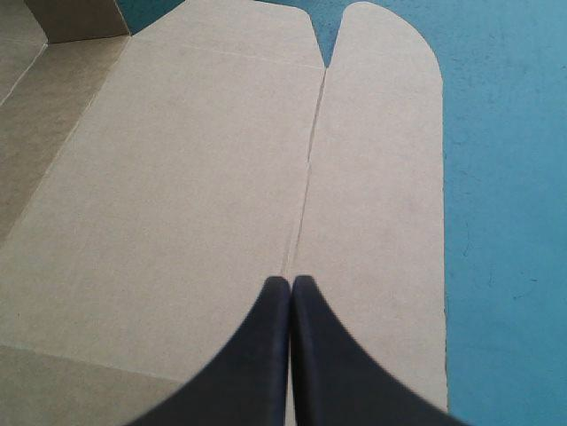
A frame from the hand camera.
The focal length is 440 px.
**Question:** What's the camera depth reading for point (109,370)?
**Answer:** 25.1 cm.

**Question:** Find the depth of point (93,30).
**Answer:** 40.7 cm.

**Question:** Compute the depth of point (158,257) in camera coordinates.
**Answer:** 29.0 cm.

**Question:** Please tell me the depth of point (556,218) as seen from the camera.
**Answer:** 30.4 cm.

**Question:** Along the viewing direction, how far away is point (23,324)?
**Answer:** 26.5 cm.

**Question:** Point (525,143) or point (276,311), farther from camera?
**Answer:** Point (525,143).

